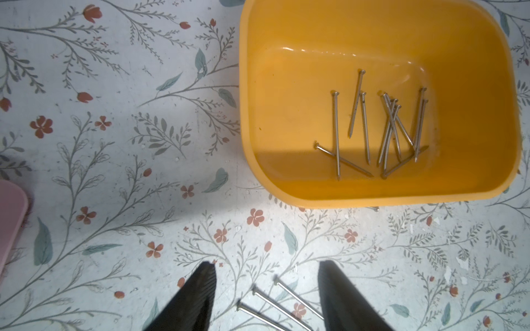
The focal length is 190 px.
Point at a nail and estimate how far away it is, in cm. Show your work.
Position in the image: (361, 72)
Endpoints: (348, 134), (362, 69)
Size in pixels = √((362 − 348)² + (134 − 69)²) = 66 px
Physical size ≈ 7.2 cm
Distance from the camera = focal length × physical size / size in pixels = 190 × 7.2 / 66 = 20.7 cm
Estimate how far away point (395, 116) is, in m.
0.211
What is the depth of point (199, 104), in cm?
18.1
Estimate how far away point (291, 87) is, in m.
0.194
